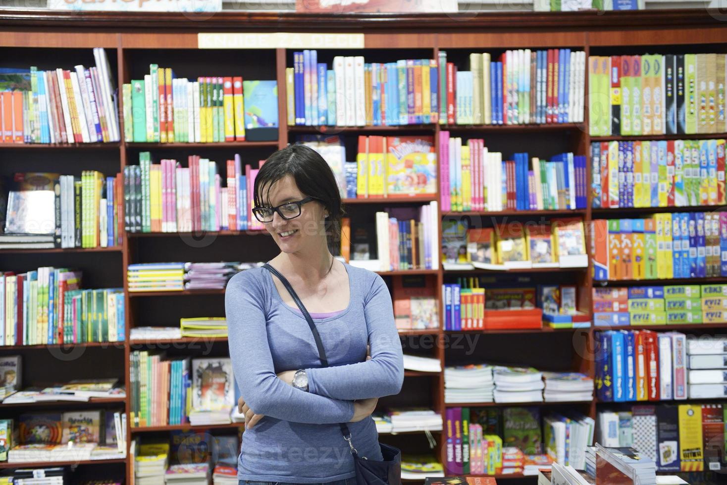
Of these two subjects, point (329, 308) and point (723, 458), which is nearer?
point (329, 308)

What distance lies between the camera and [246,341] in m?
1.25

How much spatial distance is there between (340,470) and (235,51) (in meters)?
2.47

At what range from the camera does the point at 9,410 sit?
279 centimetres

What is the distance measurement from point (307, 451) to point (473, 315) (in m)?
1.65

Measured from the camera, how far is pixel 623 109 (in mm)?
2752

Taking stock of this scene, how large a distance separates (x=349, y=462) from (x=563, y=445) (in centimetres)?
187

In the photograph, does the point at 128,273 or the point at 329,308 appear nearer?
the point at 329,308

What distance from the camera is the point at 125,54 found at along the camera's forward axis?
2668mm

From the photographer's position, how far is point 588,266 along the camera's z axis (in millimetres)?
2740

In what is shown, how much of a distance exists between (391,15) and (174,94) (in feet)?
3.94

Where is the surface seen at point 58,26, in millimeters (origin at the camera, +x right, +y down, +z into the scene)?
(-1561, -1105, 2596)

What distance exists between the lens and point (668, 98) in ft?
9.08

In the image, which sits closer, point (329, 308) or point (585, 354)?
point (329, 308)

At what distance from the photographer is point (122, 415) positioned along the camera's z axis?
263 centimetres

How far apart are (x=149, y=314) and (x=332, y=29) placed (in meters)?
1.88

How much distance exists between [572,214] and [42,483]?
3.14 metres

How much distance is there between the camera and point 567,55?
272 cm

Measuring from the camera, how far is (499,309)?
9.45 feet

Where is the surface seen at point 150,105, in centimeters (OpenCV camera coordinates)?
(-110, -71, 261)

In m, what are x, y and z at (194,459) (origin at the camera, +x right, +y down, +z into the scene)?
(-0.92, 1.19, 2.78)
